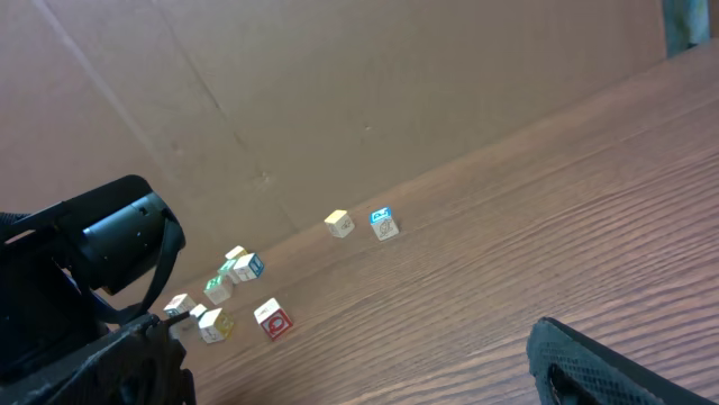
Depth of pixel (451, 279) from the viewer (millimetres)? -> It's roughly 374 mm from the lens.
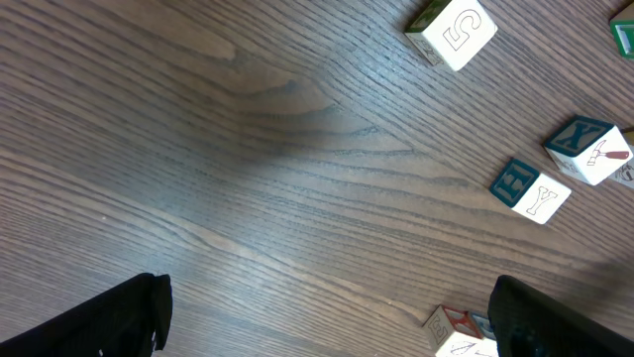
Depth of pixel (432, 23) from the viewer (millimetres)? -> It's roughly 163 mm from the lens.
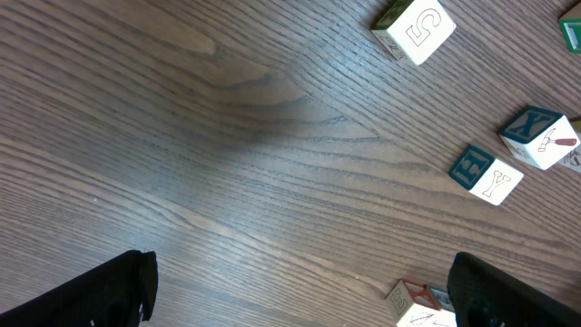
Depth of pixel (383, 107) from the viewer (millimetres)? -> It's roughly 214 mm from the lens.
